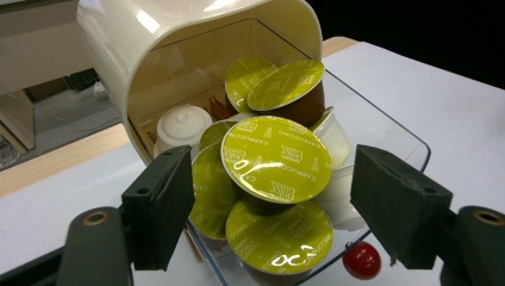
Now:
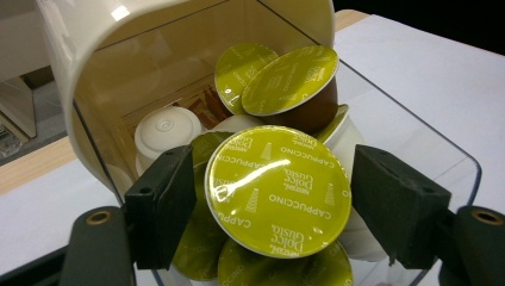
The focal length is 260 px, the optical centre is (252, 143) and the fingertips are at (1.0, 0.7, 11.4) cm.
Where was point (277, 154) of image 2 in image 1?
[276, 135]
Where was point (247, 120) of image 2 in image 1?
[250, 115]
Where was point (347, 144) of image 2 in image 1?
[332, 136]
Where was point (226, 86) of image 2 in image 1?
[234, 90]
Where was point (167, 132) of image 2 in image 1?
[184, 124]
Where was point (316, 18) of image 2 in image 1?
[308, 37]
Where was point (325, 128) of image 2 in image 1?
[315, 123]
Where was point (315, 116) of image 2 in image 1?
[305, 112]
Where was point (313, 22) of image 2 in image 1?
[306, 40]
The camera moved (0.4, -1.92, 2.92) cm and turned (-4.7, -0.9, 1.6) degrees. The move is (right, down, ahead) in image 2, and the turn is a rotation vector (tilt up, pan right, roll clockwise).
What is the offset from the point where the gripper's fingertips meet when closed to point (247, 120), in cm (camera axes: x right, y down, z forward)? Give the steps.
Match in image 1: (250, 115)
Lens distortion: small
With the camera's turn undone = (250, 115) rotated by (4.7, 0.9, -1.6) degrees = (253, 93)
Disparity in y = 93 - 120 = -27 px
Pixels from centre = 93 - 143 = -50 px
Depth = (focal length · move down - pixels from centre · move ahead) / disparity = (260 · (-1.92) - (-50) · 2.92) / (-27) = (-499.2 - (-146)) / (-27) = -353.2 / (-27) = 13.1 cm
Right of the camera = (x - centre x) · depth / focal length = (247 - 252) · 13.1 / 260 = -0.3 cm
Down from the camera = (y - centre y) · depth / focal length = (120 - 143) · 13.1 / 260 = -1.2 cm
Offset = (right, down, depth) - fingertips = (-0.3, -1.2, 13.1) - (1.0, 0.7, 11.4) = (-1.3, -1.9, 1.7) cm
Is that point where the fingertips would close? no
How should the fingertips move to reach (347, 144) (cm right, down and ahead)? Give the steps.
Match in image 1: (332, 136)
Lens distortion: small
With the camera's turn undone = (332, 136) rotated by (4.7, 0.9, -1.6) degrees = (336, 112)
Disparity in y = 112 - 144 = -32 px
Pixels from centre = 112 - 143 = -31 px
Depth = (focal length · move down - pixels from centre · move ahead) / disparity = (260 · (-1.92) - (-31) · 2.92) / (-32) = (-499.2 - (-90.52)) / (-32) = -408.68 / (-32) = 12.8 cm
Right of the camera = (x - centre x) · depth / focal length = (347 - 252) · 12.8 / 260 = 4.7 cm
Down from the camera = (y - centre y) · depth / focal length = (144 - 143) · 12.8 / 260 = 0.0 cm
Offset = (right, down, depth) - fingertips = (4.7, 0.0, 12.8) - (1.0, 0.7, 11.4) = (3.7, -0.7, 1.4) cm
Is that point where the fingertips would close? no
